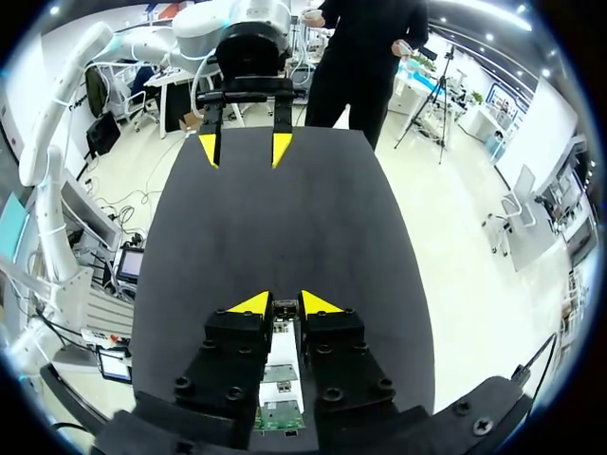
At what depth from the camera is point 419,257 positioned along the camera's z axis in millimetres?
1275

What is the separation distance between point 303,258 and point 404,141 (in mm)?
2420

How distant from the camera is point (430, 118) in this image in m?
2.609

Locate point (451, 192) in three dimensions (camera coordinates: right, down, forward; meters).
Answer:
(1.776, -0.315, 1.686)

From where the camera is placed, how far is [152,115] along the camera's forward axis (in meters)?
2.100

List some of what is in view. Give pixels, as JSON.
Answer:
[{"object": "circuit boards", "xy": [276, 415]}, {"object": "optical module", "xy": [285, 312]}]

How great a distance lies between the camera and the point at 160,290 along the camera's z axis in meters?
0.357

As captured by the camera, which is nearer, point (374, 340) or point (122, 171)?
point (374, 340)

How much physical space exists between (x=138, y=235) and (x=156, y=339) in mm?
1230

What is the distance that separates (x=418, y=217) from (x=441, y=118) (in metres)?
2.868

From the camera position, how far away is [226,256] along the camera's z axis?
41.4cm

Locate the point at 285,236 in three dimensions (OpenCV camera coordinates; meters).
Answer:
(-0.013, 0.034, 0.448)

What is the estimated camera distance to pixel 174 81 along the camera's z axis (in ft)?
4.421

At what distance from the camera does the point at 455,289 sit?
44.57 inches

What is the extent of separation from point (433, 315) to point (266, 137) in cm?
150.0

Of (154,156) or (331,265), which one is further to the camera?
(154,156)

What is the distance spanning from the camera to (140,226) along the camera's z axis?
1268 millimetres

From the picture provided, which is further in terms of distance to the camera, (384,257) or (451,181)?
(451,181)
